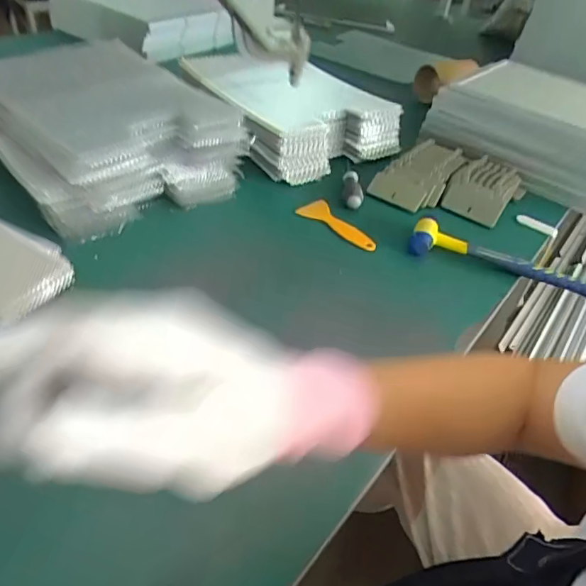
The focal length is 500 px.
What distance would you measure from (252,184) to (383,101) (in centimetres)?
29.2

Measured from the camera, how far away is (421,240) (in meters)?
0.664

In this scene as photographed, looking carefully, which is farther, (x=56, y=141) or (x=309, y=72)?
(x=309, y=72)

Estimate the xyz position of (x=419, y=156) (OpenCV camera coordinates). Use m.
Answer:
(0.208, -0.224, 0.813)

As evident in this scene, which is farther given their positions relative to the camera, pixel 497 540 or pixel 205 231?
pixel 205 231

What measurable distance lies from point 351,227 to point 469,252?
0.162 m

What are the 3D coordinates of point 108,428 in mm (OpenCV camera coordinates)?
(-62, 45, 166)

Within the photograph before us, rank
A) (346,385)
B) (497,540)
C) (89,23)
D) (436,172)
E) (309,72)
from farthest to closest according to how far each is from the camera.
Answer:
(89,23) → (309,72) → (436,172) → (497,540) → (346,385)

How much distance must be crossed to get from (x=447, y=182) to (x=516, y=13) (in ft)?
5.070

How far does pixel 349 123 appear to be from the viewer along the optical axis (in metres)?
0.824

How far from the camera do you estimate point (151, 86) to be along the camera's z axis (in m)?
0.725

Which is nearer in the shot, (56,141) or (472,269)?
(56,141)

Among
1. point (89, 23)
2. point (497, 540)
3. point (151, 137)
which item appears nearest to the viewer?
point (497, 540)

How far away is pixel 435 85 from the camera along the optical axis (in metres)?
1.035

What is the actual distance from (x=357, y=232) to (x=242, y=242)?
18.2 cm

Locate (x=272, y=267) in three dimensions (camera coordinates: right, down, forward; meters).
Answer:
(-0.031, -0.040, 0.768)

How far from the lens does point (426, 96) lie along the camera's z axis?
3.601 feet

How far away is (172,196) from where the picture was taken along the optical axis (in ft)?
2.194

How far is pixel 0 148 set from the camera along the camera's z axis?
0.621 meters

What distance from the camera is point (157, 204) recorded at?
670 mm

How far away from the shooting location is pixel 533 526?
53.7 cm

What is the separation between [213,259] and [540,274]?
1.517 feet

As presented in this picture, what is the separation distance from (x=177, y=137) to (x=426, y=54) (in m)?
0.850
